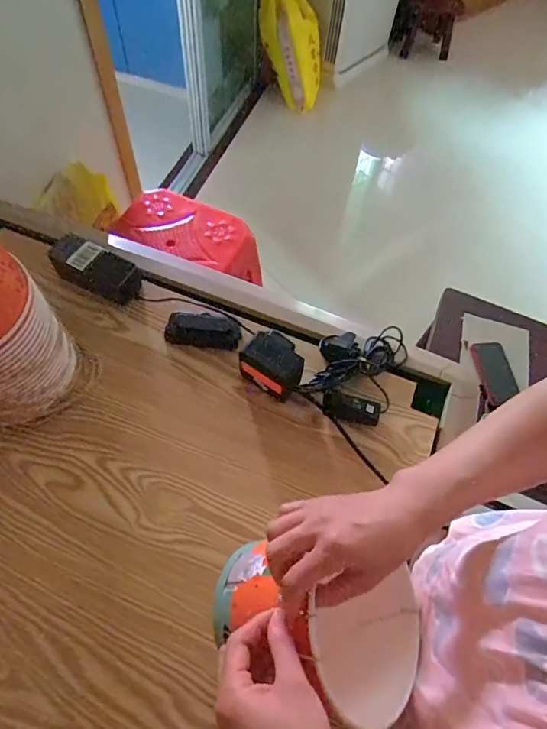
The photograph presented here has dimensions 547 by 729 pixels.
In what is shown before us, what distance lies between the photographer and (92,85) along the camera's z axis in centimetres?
123.1

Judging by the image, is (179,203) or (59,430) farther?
(179,203)

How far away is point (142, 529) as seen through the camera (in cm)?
55.8

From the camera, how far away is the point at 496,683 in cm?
31.7

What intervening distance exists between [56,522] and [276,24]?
8.064 ft

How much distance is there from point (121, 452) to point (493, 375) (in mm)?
831

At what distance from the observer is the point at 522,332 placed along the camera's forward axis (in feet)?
3.70

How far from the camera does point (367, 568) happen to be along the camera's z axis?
0.34 meters

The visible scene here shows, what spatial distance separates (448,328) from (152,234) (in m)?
0.80

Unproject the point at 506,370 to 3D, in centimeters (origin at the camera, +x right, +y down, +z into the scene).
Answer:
(53.2, 1.5, 105.7)

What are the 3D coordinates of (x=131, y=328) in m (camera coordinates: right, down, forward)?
(-0.212, -0.054, 0.694)

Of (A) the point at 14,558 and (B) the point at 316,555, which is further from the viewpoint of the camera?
(A) the point at 14,558

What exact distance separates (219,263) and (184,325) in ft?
1.36

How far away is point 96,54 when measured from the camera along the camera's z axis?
117.1 centimetres

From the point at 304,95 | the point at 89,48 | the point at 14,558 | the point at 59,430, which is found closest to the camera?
the point at 14,558

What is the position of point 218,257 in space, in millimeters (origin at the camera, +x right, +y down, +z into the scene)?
(-125, -244, 1063)

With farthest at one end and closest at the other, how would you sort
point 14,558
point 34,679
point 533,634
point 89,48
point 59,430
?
point 89,48 > point 59,430 > point 14,558 > point 34,679 > point 533,634

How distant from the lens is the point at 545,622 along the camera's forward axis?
28.0cm

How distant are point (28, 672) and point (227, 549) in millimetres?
234

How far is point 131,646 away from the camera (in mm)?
498

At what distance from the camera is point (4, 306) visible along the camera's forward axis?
47.9cm

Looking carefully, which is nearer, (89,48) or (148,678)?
(148,678)

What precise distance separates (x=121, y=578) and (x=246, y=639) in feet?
0.82
